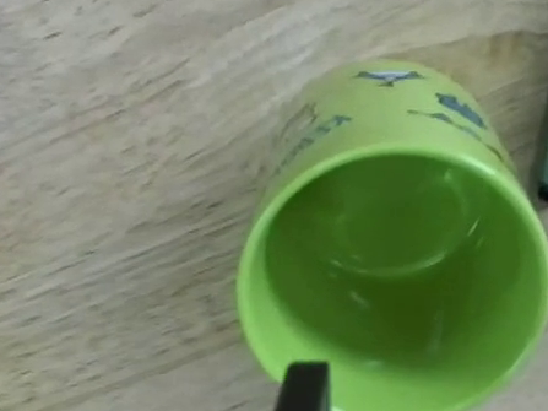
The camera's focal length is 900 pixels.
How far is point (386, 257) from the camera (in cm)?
32.9
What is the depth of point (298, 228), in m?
0.316
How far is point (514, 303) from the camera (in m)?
0.264
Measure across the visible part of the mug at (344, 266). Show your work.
True size ≈ 8.3 cm
Edges: (239, 317), (520, 183)
Size in pixels = √((520 - 239)² + (317 - 183)²) = 311 px
